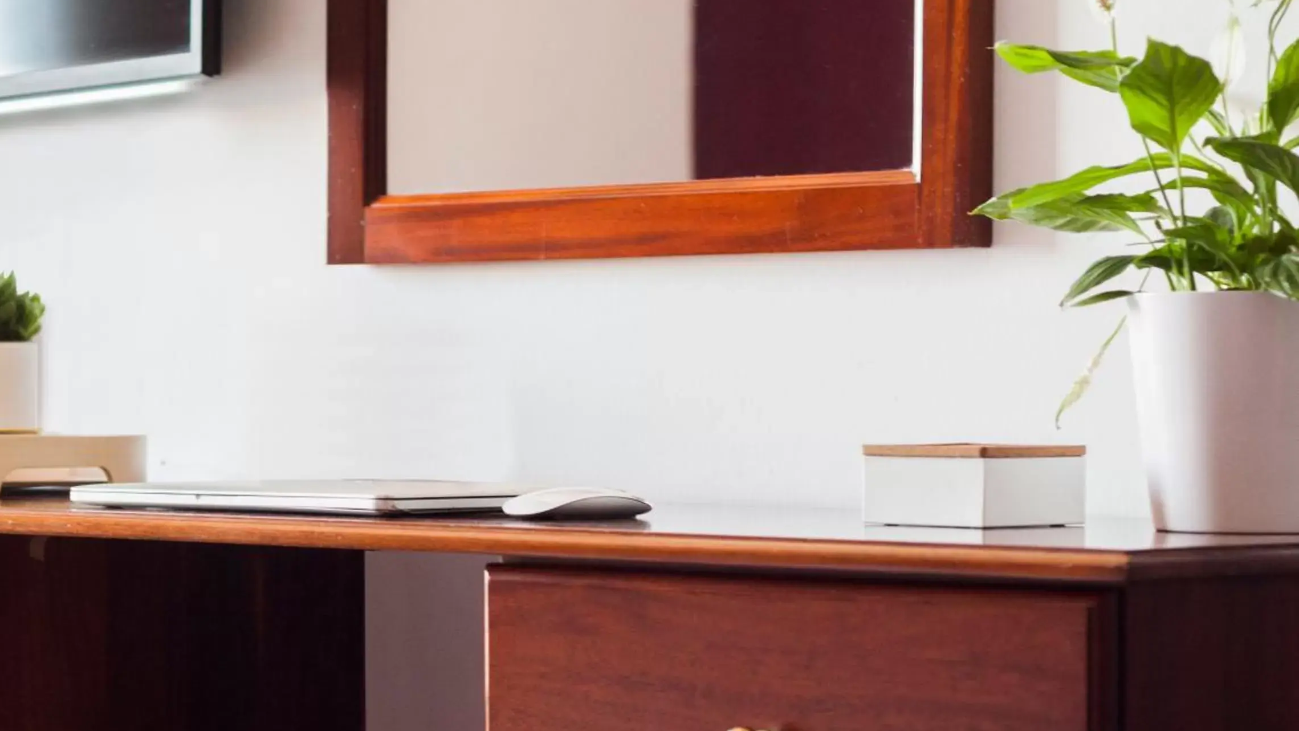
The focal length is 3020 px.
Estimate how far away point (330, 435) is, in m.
2.633
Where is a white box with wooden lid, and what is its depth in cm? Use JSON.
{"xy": [974, 484], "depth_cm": 184.4}
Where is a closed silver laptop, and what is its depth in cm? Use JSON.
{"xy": [309, 496], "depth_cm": 203.5}
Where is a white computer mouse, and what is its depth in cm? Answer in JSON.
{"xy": [576, 503], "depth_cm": 197.5}
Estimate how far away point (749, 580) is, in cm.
180.0
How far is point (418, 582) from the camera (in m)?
2.553
